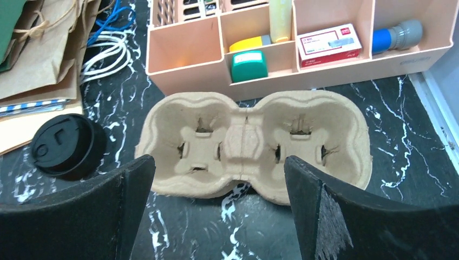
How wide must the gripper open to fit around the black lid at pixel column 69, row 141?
Roughly 8.8 cm.
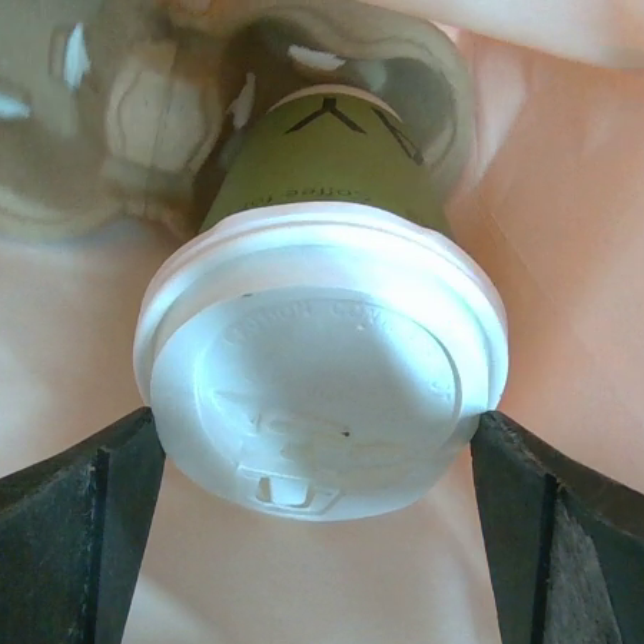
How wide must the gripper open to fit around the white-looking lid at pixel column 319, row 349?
Roughly 8.1 cm.
